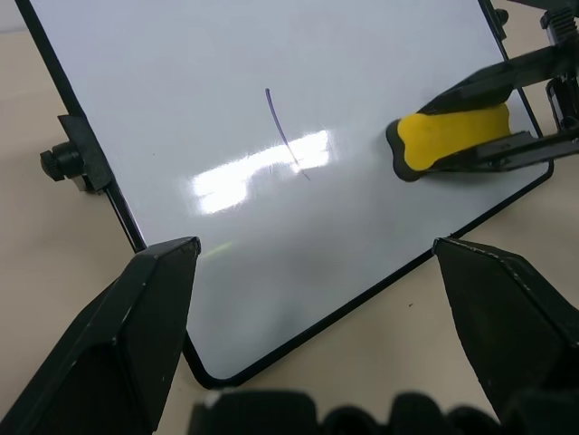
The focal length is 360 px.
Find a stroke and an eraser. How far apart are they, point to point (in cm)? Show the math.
Stroke: pixel (280, 130), depth ≈ 17.8 cm
Eraser: pixel (453, 136), depth ≈ 19.3 cm
Difference in the image plane ≈ 9.3 cm
Depth difference = 19.3 − 17.8 = 1.5 cm
Total distance = √(difference in the image plane² + depth difference²) = √(9.3² + 1.5²) = 9.4 cm
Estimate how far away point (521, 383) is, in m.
0.067
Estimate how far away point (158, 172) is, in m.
0.153
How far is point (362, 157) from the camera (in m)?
0.195
